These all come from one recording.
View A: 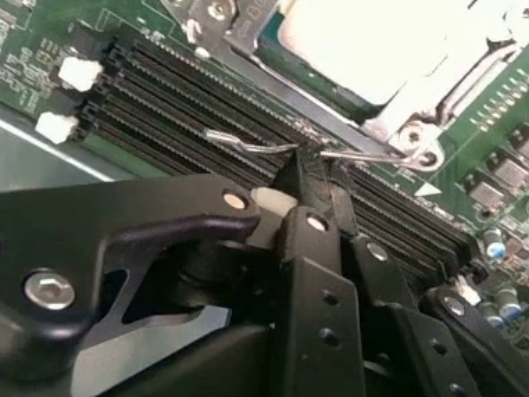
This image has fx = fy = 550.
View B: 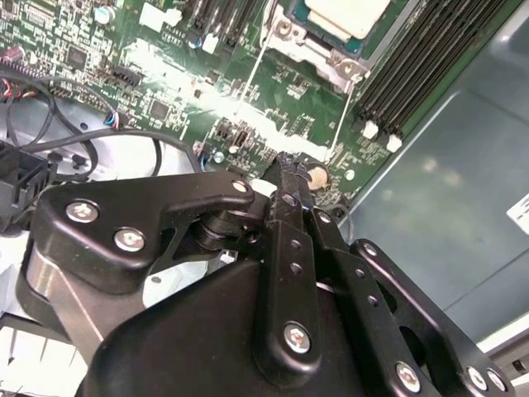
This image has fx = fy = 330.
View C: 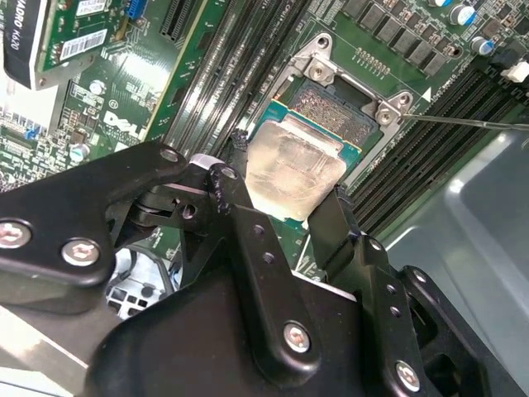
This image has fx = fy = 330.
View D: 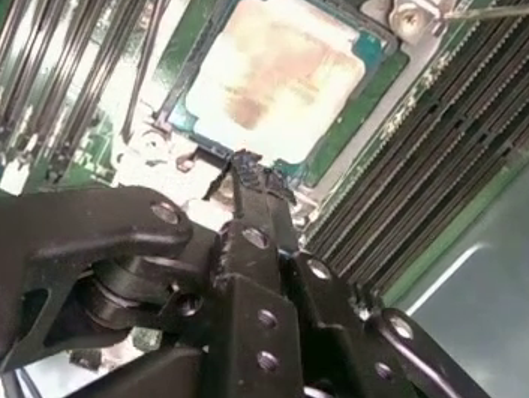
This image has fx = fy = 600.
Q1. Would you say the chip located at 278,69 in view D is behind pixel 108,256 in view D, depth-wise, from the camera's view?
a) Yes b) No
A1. a

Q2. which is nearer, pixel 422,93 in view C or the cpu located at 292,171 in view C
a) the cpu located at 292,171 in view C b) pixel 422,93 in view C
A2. a

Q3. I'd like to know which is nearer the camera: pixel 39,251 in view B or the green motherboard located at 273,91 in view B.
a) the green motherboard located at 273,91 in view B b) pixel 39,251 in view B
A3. b

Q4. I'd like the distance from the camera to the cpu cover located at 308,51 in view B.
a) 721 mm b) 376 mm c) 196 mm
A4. c

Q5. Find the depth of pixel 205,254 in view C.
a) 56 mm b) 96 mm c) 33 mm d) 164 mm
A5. b

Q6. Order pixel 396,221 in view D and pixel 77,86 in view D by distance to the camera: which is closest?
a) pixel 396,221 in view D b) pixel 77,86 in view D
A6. b

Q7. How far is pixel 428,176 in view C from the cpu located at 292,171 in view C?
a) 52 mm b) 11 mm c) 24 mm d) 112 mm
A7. d

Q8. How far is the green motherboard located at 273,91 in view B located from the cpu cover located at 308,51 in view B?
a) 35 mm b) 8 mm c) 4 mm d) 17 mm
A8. a

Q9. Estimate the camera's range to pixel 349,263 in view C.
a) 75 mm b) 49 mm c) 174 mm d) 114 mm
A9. d

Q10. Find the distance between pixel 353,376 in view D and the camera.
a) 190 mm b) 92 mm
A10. b

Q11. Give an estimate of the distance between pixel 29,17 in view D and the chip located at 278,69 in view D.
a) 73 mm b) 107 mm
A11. a

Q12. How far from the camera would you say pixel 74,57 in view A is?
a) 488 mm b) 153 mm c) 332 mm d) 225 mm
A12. b

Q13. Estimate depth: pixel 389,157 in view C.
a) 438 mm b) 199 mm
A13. b

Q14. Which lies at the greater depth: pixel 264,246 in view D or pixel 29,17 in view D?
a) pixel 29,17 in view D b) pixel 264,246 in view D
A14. a

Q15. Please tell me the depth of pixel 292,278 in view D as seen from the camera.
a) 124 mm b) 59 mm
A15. a

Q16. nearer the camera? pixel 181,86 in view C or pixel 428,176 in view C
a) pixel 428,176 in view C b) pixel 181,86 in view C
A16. b

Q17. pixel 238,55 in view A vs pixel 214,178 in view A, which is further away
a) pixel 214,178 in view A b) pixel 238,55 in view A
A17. b

